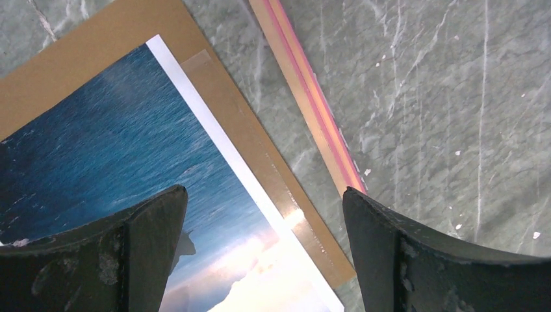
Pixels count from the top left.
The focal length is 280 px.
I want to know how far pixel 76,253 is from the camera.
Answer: Around 6.7 centimeters
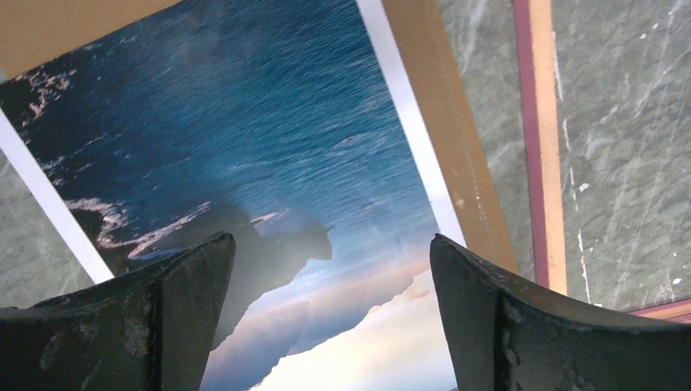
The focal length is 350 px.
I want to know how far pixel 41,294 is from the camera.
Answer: Around 29.7 centimeters
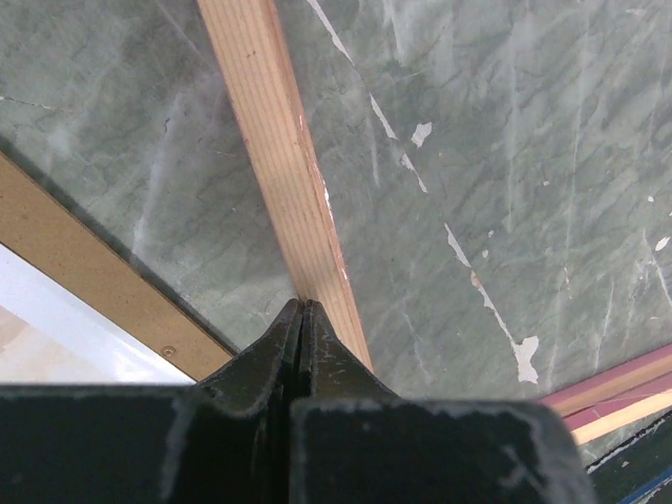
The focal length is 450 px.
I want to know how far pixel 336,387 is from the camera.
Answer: Around 7.8 centimeters
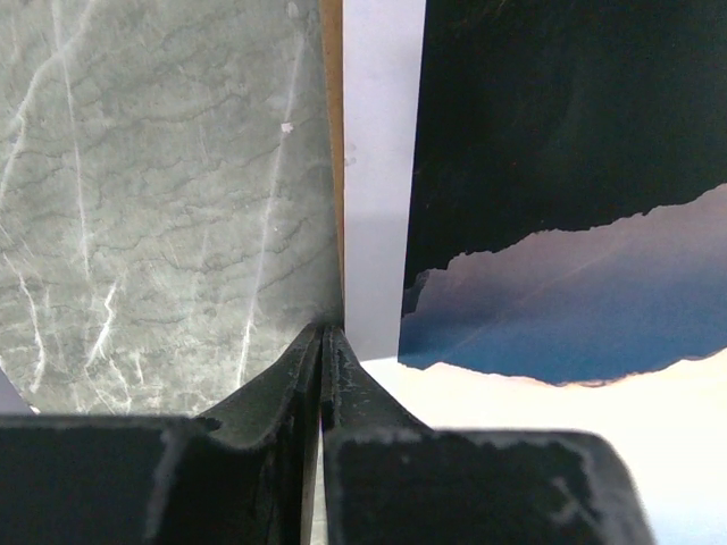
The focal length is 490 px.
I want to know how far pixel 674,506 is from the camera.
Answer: Around 17.4 centimeters
